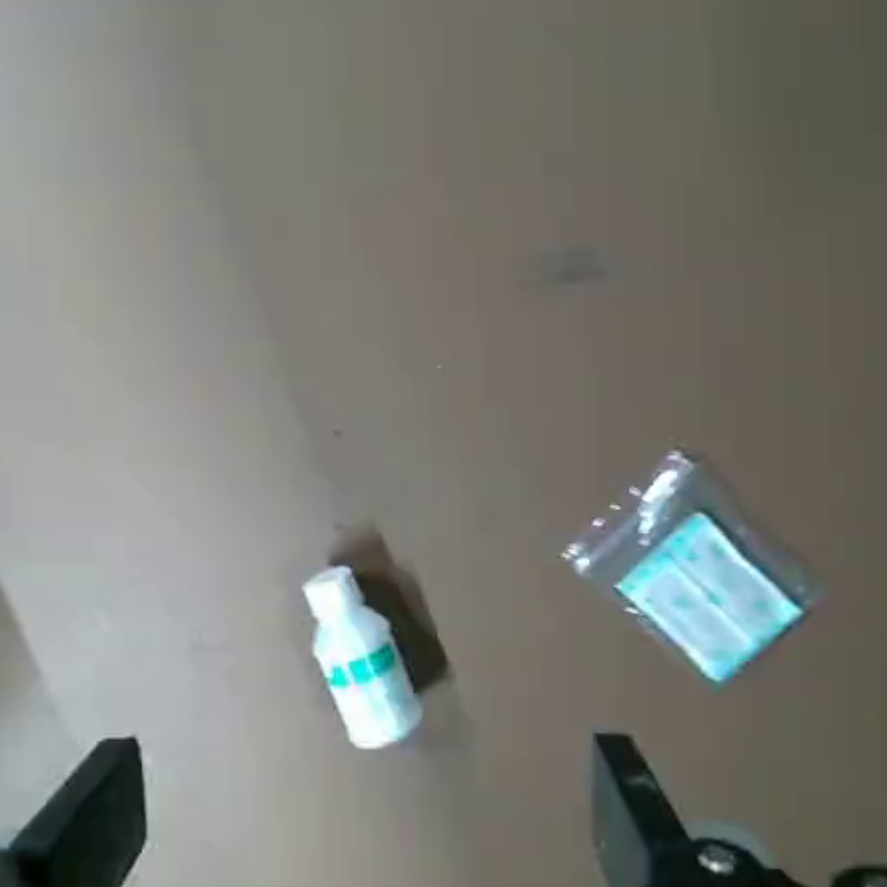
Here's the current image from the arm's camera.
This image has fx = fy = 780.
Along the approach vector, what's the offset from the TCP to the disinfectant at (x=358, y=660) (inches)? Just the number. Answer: 10.6
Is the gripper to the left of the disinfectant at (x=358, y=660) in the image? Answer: no
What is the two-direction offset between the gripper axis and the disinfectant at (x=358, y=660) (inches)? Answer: 1.0 to the left; 3.2 down
